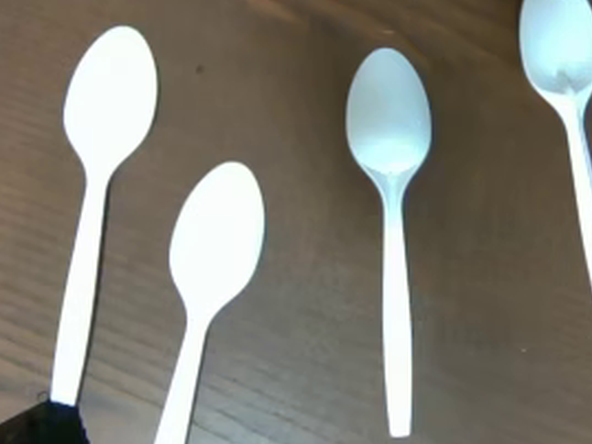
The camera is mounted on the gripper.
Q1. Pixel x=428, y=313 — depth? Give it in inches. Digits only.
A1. 12

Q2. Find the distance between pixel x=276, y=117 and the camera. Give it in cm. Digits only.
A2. 32

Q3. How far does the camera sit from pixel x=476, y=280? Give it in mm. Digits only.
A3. 306

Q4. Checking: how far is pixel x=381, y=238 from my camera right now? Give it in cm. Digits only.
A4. 31

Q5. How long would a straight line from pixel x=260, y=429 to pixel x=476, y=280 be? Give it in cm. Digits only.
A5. 11

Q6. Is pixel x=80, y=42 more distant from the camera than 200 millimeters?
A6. Yes

